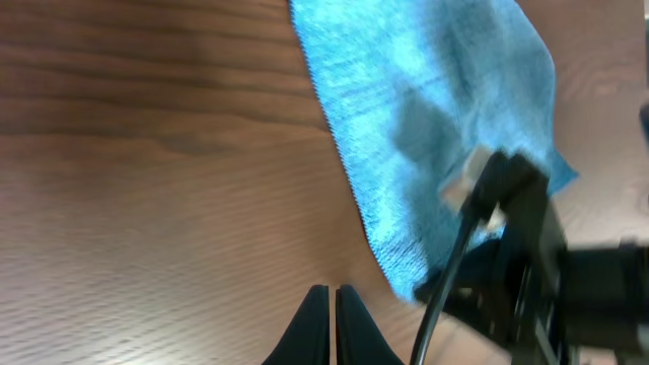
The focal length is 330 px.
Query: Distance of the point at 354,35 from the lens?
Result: The range from the camera to the point at 354,35 is 0.221m.
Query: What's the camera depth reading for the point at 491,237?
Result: The point at 491,237 lies at roughly 0.218m from the camera.
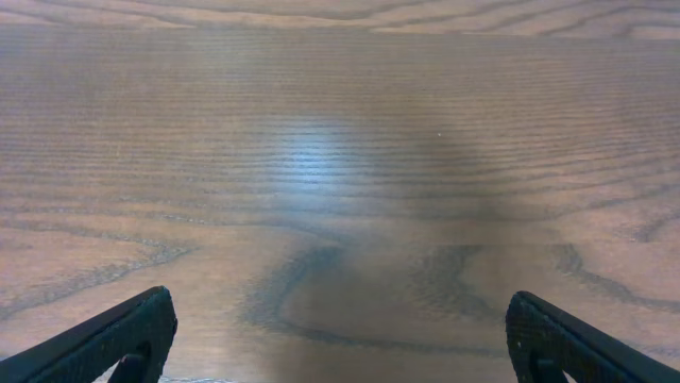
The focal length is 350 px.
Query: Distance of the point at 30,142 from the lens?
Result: The range from the camera to the point at 30,142 is 0.211m.
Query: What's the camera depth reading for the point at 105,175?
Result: The point at 105,175 lies at roughly 0.202m from the camera.
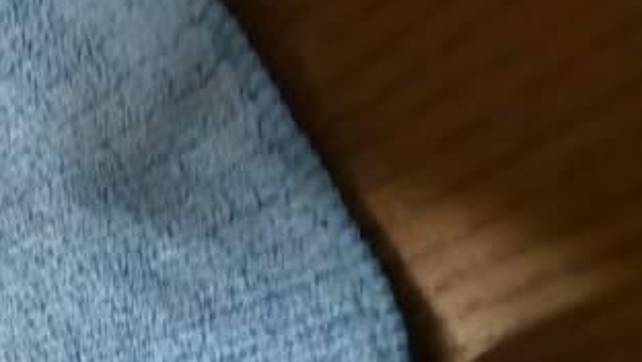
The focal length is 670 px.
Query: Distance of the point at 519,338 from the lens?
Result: The range from the camera to the point at 519,338 is 0.093m.
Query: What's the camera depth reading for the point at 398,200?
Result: The point at 398,200 lies at roughly 0.096m from the camera.
